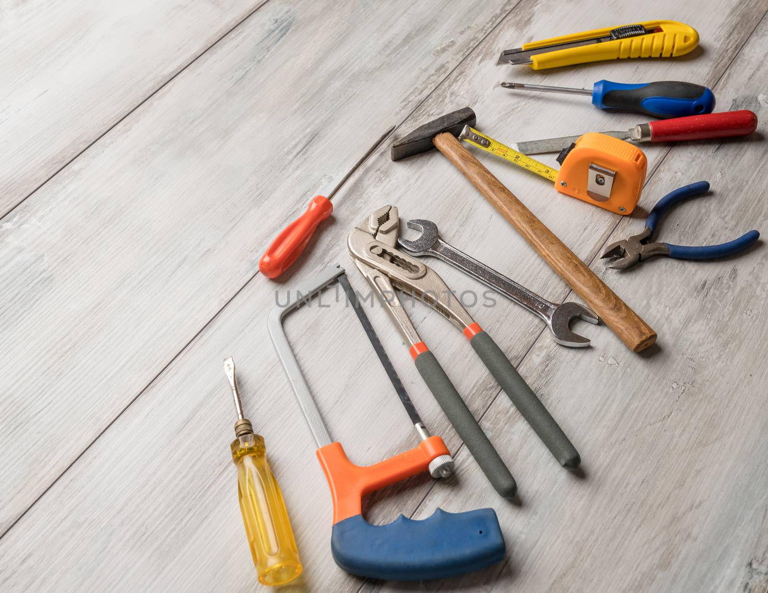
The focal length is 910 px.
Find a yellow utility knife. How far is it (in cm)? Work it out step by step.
Position in the image: (606, 45)
Opposite edges: (499, 57), (697, 34)
Apparent size = √((697 - 499)² + (57 - 34)²) = 199 px
Actual size ≈ 18.0 cm
Depth = focal length · actual size / apparent size = 910 · 18.0 / 199 = 82.3 cm
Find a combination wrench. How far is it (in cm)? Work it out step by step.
Position in the image: (501, 283)
Opposite edges: (408, 227), (587, 340)
Apparent size = √((587 - 408)² + (340 - 227)²) = 212 px
Actual size ≈ 16.0 cm
Depth = focal length · actual size / apparent size = 910 · 16.0 / 212 = 68.7 cm
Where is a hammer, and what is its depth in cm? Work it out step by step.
Position in the image: (528, 224)
Opposite edges: (424, 125), (650, 344)
Apparent size = √((650 - 424)² + (344 - 125)²) = 315 px
Actual size ≈ 24.2 cm
Depth = focal length · actual size / apparent size = 910 · 24.2 / 315 = 69.9 cm
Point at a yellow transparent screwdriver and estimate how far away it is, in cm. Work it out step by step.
Position in the image: (261, 501)
Opposite edges: (226, 358), (282, 584)
Apparent size = √((282 - 226)² + (584 - 358)²) = 233 px
Actual size ≈ 15.0 cm
Depth = focal length · actual size / apparent size = 910 · 15.0 / 233 = 58.6 cm
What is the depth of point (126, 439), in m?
0.650
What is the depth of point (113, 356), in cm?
68.9
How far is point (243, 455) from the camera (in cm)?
61.1
